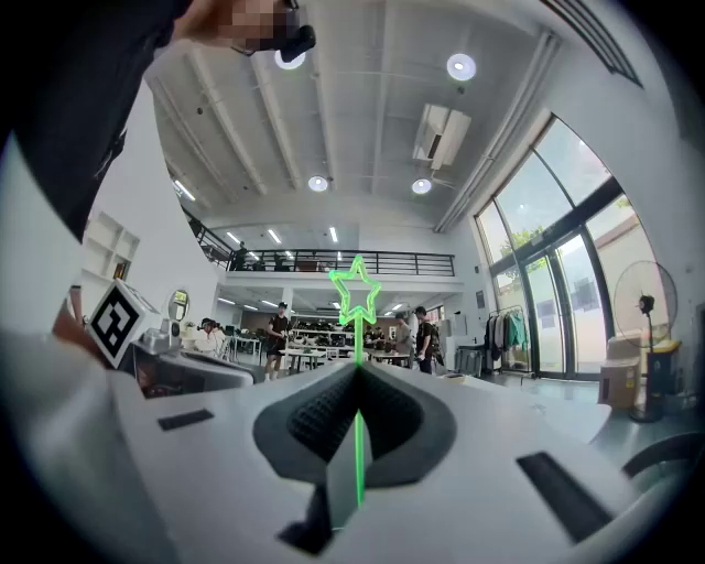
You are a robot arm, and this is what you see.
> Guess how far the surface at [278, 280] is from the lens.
5.06 metres
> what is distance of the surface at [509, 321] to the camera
2.66 metres
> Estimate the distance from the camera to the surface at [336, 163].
5.21 metres
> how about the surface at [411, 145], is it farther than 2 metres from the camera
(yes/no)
Yes
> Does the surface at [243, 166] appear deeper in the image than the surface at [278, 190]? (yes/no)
No
